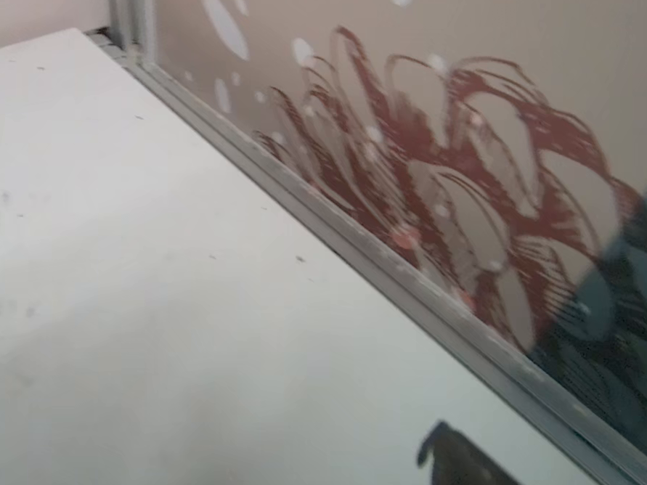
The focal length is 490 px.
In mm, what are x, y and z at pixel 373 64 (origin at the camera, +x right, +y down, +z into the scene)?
(27, -97, 293)

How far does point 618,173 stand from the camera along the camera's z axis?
0.242 meters

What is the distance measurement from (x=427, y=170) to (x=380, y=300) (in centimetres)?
7.9

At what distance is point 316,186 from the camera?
379 millimetres

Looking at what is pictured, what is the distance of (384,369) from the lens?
0.812ft

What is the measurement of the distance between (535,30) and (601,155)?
0.057 metres

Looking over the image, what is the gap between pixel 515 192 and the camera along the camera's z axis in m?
0.277

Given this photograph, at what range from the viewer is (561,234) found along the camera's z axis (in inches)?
10.70

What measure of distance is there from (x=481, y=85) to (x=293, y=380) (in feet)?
0.522

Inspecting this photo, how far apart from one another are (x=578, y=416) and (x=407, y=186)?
0.135 m

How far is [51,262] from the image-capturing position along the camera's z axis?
242mm

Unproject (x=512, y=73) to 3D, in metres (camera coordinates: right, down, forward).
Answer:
(0.082, -0.074, 0.247)

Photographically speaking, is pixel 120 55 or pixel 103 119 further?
pixel 120 55

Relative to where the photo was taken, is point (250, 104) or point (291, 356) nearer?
point (291, 356)

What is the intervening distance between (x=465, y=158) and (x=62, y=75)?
30.5 centimetres

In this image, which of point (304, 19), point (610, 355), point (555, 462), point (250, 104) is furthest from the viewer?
point (250, 104)

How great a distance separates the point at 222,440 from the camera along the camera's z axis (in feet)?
0.684

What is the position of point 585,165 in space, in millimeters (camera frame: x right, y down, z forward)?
(108, -34, 249)

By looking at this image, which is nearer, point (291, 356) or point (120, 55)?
point (291, 356)

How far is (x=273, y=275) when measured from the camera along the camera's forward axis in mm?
269

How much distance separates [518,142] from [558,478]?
0.133 meters

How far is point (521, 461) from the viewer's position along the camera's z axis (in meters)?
0.235

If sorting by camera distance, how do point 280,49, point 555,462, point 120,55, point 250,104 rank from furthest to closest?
point 120,55, point 250,104, point 280,49, point 555,462
